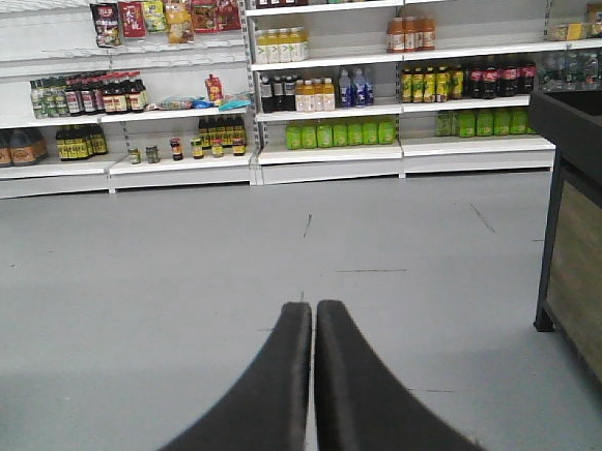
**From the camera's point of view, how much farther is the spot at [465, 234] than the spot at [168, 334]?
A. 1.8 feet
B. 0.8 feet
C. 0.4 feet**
A

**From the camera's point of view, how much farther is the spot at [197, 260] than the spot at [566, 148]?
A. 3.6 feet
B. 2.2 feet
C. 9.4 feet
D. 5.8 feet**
A

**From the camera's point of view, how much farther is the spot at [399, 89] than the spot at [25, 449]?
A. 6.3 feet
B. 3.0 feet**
A

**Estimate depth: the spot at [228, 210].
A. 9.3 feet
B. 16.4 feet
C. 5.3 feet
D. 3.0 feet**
A

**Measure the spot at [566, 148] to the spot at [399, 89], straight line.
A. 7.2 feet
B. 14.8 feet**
A

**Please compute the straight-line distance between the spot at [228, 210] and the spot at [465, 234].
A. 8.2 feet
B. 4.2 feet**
B

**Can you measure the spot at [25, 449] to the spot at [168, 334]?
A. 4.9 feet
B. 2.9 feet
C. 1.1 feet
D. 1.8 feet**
D

